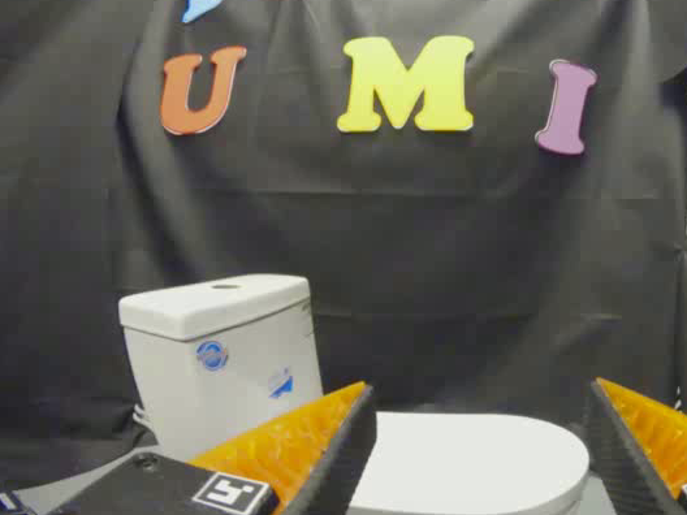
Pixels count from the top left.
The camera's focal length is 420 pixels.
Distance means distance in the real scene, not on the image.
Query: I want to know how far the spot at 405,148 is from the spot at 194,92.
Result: Approximately 32.6in
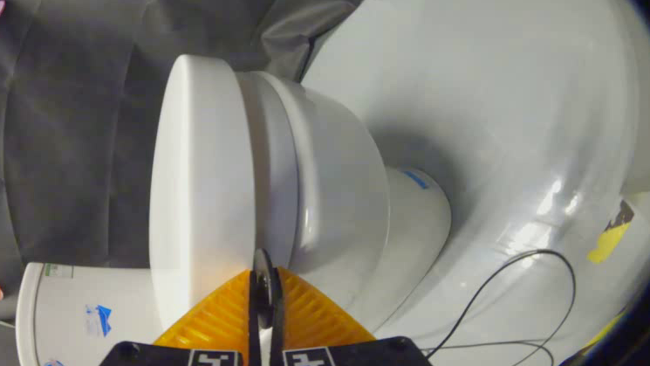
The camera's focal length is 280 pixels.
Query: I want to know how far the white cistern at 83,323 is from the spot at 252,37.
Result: Approximately 39.8in
